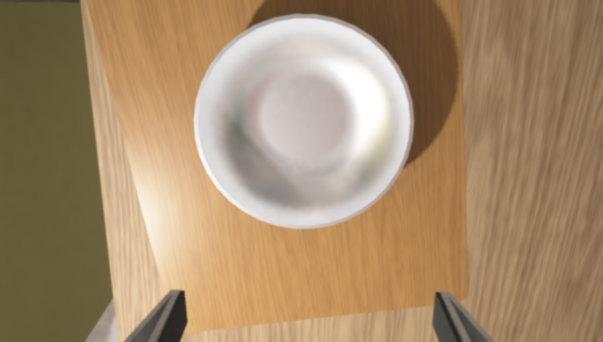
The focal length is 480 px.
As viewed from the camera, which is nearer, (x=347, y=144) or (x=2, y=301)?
(x=347, y=144)

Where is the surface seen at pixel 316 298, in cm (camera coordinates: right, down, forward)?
(1.4, 12.0, 44.8)

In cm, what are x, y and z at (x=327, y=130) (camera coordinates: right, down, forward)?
(2.1, -3.3, 39.0)

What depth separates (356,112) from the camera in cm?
38.6

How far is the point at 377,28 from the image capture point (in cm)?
36.8

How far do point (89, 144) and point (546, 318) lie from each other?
1044 millimetres

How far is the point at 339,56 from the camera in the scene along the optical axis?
0.364 meters

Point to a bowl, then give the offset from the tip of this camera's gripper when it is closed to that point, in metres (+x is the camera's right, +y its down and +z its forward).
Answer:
[303, 121], offset (0.000, -0.082, 0.242)

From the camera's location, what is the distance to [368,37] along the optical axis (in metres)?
0.334

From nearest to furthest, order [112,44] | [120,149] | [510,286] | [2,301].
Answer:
[112,44] < [120,149] < [510,286] < [2,301]

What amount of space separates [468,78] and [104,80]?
0.954ft

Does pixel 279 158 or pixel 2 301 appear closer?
pixel 279 158

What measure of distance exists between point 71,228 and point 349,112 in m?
0.907

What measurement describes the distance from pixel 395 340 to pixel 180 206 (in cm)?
24.1

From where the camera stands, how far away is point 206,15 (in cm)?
36.5

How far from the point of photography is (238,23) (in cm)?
36.7

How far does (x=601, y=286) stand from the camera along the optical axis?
44.3 centimetres

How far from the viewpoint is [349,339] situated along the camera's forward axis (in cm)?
46.3
